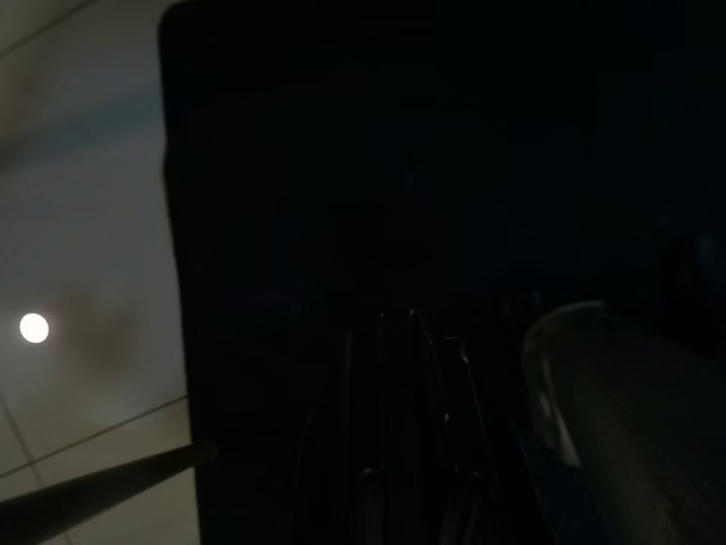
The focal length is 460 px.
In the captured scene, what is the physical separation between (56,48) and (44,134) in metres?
0.15

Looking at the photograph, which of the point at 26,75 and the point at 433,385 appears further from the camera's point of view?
the point at 26,75

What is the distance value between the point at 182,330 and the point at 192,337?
1.9 cm

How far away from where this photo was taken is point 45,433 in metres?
0.77

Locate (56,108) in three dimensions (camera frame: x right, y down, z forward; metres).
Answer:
(-0.539, -0.286, 0.793)

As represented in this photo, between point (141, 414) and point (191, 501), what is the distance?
0.527ft

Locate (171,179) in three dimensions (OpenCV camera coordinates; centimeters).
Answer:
(-29.5, -14.1, 70.1)

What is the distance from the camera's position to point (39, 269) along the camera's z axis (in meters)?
0.78

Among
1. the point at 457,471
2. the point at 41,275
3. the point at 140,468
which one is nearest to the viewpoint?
the point at 457,471

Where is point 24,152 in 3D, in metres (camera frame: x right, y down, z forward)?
(-0.603, -0.211, 0.803)

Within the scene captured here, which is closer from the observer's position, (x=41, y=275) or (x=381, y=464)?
(x=381, y=464)

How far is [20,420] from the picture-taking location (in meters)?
0.78

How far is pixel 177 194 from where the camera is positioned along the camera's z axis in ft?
2.28

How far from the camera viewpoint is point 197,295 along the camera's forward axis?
679 millimetres

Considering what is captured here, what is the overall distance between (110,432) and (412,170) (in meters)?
0.64

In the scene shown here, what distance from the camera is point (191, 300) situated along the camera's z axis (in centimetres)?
68.2

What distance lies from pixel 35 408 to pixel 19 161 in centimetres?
43.4

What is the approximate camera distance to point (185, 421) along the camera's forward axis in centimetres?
71.0

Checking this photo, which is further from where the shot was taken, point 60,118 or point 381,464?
point 60,118

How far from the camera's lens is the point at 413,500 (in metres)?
0.07

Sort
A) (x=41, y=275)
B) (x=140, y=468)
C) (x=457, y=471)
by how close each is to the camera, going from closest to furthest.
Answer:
(x=457, y=471)
(x=140, y=468)
(x=41, y=275)

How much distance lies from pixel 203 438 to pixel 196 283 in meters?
0.24

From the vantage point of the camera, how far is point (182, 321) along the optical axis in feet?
2.25
